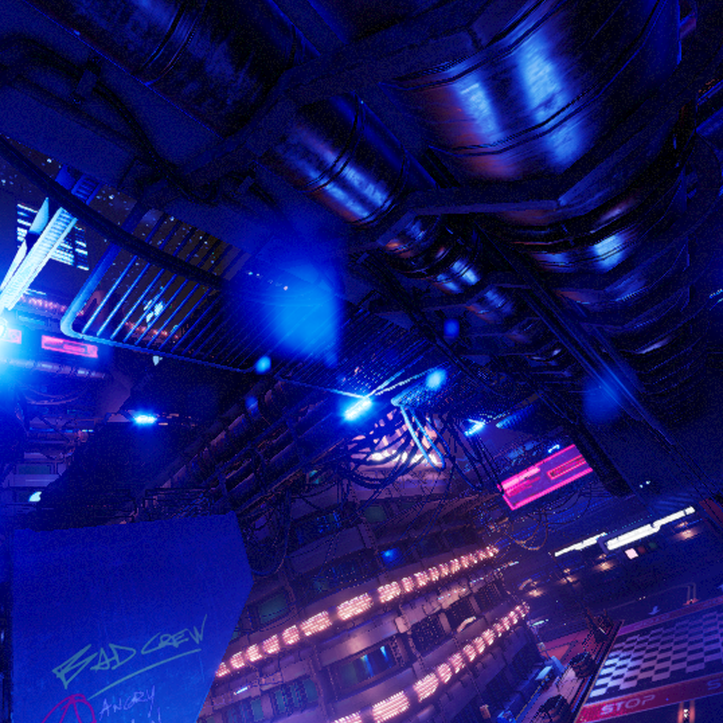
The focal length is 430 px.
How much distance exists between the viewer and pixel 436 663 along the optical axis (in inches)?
966

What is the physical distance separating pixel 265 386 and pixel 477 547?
87.9ft

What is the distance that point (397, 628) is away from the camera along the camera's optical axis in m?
23.7

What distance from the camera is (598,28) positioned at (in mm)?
2321

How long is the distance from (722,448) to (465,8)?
22553 millimetres

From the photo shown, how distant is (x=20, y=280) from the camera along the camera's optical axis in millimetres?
4354

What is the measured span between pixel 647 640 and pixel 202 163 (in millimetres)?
41885

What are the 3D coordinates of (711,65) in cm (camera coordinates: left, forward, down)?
(-206, 272, -175)

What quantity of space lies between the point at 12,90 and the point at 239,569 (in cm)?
1563

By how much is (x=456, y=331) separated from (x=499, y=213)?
3.18 meters

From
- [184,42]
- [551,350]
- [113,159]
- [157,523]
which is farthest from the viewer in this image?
[157,523]

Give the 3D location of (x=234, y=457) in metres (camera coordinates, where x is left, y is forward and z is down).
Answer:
(5.82, 19.15, 4.39)

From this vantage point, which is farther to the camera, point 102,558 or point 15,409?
point 15,409

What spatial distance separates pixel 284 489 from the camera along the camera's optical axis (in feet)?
60.3

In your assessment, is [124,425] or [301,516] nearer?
[124,425]

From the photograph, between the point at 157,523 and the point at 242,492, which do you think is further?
the point at 242,492

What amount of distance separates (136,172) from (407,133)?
2.66 metres

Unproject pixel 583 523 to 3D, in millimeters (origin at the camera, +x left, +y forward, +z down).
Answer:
(-29351, 58510, 21615)

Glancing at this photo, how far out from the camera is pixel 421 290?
685cm

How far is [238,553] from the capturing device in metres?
15.5

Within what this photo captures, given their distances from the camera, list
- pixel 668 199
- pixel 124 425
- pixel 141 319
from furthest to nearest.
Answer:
1. pixel 124 425
2. pixel 141 319
3. pixel 668 199

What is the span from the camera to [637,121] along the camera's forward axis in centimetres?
286

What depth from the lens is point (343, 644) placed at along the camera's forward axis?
22.7 metres
